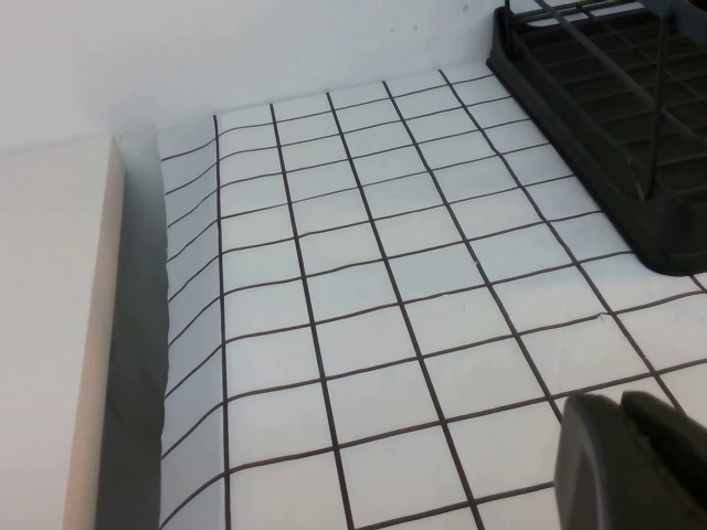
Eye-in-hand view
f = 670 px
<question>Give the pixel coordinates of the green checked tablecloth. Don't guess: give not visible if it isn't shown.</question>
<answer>not visible</answer>
<question>Find the distance between the rack and the camera. Use centimetres. Don't guess: give not visible if it isn't shown.</question>
<answer>50.2</answer>
<question>I want to know how far the spot at [634, 110] is from the camera. Use centimetres.</question>
<answer>50.8</answer>
